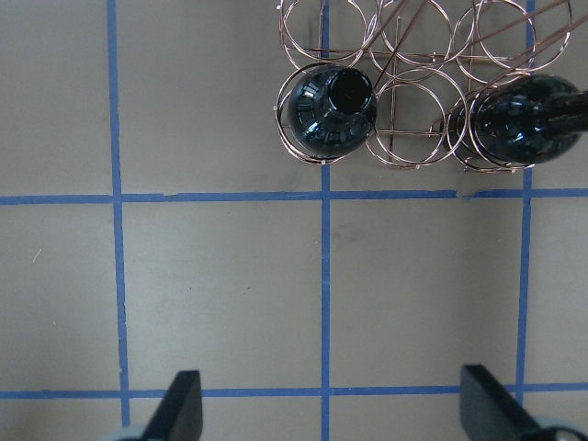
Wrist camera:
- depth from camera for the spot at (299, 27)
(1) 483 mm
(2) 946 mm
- 1
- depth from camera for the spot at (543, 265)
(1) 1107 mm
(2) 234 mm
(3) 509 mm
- 3
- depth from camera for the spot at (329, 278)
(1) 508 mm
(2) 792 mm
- 1
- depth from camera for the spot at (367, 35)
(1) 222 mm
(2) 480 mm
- 2
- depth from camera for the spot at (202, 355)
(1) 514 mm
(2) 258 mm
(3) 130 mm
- 1
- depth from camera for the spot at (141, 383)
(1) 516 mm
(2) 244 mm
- 1
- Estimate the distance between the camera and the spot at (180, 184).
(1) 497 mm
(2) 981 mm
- 1
